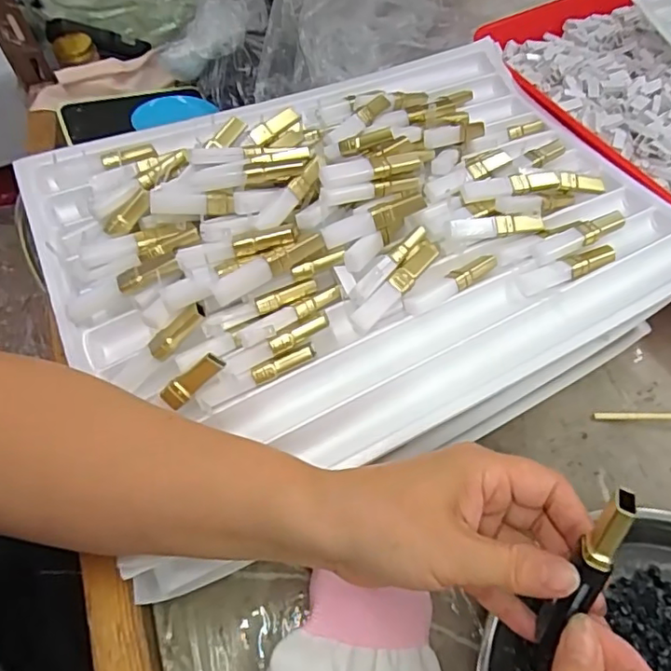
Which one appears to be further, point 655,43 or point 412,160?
point 655,43

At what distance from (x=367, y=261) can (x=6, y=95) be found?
28.58 inches

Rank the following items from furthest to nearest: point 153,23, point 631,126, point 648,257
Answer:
1. point 153,23
2. point 631,126
3. point 648,257

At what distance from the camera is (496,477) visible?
0.879ft

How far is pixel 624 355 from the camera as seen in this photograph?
42.0 centimetres

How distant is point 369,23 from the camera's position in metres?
0.566

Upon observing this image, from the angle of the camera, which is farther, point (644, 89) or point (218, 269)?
point (644, 89)

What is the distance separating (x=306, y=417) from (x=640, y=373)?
10.33 inches

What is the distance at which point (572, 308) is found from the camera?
0.357 metres

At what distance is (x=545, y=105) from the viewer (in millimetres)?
483

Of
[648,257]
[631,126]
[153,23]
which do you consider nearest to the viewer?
[648,257]

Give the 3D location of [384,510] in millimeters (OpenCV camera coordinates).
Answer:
(22, 77, 256)

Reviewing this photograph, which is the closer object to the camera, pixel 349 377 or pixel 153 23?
pixel 349 377

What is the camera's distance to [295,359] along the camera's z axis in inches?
13.62

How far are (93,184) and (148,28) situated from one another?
405 millimetres

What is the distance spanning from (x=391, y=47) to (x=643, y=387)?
0.410 metres

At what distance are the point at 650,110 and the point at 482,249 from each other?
0.236 meters

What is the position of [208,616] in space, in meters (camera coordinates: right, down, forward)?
(-0.074, 0.165, 0.355)

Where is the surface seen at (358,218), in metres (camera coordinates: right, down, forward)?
(0.016, -0.080, 0.370)

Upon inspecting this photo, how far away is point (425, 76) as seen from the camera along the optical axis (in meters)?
0.495

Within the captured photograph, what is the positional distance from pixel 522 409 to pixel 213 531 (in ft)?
0.740

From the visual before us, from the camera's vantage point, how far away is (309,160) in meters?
0.376

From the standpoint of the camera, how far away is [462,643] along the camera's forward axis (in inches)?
13.27
